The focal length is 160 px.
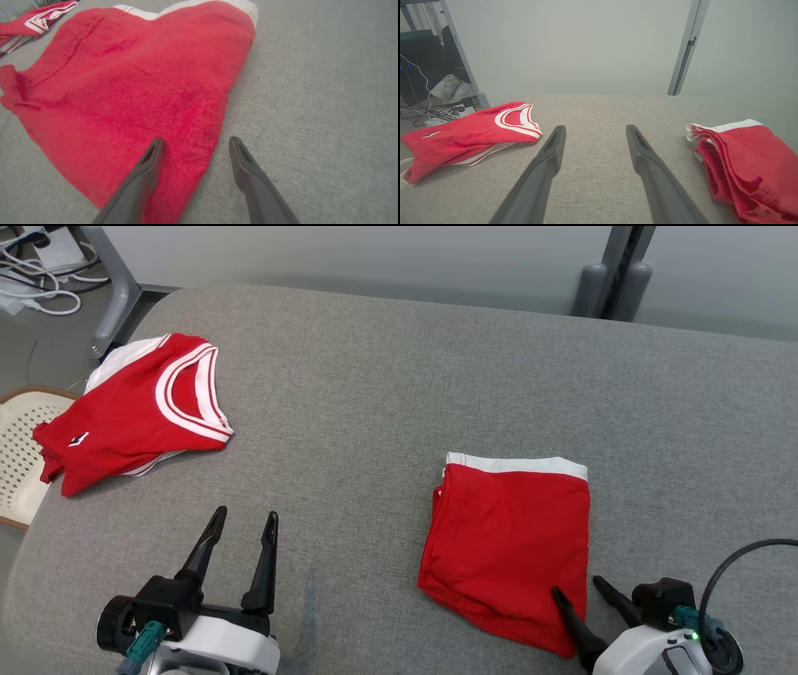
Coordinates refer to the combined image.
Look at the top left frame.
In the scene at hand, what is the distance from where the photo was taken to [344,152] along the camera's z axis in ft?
0.300

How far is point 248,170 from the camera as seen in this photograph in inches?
3.07

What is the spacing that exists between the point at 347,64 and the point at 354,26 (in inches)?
2.32

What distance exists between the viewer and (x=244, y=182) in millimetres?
77

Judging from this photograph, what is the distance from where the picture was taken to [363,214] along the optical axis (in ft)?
0.244

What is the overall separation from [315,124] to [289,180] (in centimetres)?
4.1

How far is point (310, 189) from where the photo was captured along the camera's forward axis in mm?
86

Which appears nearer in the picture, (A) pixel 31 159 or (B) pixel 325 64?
(B) pixel 325 64

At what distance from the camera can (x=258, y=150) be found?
0.103m

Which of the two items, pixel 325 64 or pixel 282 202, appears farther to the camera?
pixel 325 64

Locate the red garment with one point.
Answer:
(132,95)

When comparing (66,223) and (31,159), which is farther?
(31,159)

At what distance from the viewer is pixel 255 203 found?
0.211 feet

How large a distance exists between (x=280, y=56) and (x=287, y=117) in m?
0.062

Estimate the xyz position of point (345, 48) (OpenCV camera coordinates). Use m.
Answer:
(0.120, -0.052, 0.137)

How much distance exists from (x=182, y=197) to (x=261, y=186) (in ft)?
0.156

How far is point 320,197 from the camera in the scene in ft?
0.271

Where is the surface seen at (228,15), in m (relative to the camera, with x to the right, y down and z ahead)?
(0.021, -0.072, 0.128)
